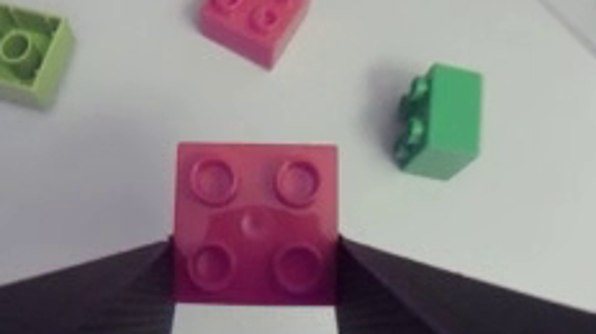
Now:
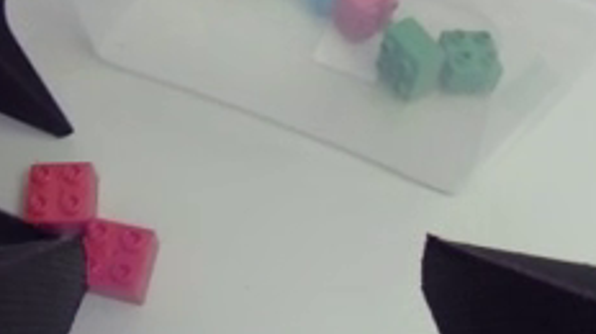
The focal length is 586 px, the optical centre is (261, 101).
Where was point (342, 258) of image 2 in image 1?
[501, 96]
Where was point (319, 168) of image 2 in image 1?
out of view
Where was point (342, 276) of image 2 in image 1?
[497, 115]
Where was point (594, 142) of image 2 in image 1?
out of view
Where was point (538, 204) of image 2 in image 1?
out of view
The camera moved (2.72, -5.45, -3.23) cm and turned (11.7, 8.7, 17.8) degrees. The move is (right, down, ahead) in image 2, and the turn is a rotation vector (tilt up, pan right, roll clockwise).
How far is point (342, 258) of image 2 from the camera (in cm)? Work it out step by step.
In image 1: (501, 96)
Lens distortion: too large to triangulate
Depth ≈ 27.1 cm
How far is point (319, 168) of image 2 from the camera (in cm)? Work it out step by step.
In image 1: out of view, so can't triangulate
Depth ≈ 29.9 cm
